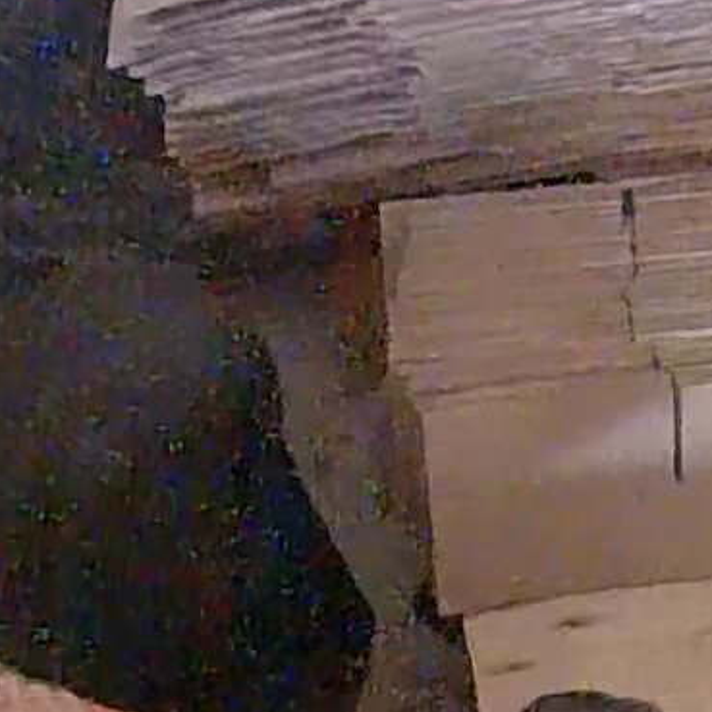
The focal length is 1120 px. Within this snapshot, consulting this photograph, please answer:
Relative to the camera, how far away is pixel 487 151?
2.142 feet

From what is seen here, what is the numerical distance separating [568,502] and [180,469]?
0.683 ft

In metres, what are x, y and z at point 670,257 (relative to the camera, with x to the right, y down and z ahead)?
(0.174, -0.054, 0.603)

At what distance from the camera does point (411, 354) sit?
58.4cm

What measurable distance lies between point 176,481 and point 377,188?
0.202m

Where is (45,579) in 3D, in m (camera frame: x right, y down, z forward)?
(-0.159, 0.116, 0.627)

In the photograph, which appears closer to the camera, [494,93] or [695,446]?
[695,446]

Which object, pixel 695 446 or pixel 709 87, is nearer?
pixel 695 446

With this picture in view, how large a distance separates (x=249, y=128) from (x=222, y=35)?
0.062m

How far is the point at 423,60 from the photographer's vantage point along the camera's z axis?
604 millimetres

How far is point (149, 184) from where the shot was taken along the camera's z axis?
670 mm

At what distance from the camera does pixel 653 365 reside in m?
0.555

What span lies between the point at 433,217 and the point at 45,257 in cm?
24.5

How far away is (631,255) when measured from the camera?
0.606 m

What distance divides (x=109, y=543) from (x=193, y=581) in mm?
50

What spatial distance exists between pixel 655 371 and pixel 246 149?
10.36 inches

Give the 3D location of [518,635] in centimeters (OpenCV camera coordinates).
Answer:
(8.4, 14.3, 58.0)

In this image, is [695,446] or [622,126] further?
[622,126]

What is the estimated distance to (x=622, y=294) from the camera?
1.938 feet

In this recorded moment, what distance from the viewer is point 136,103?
62.5cm

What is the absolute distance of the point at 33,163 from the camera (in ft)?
2.250
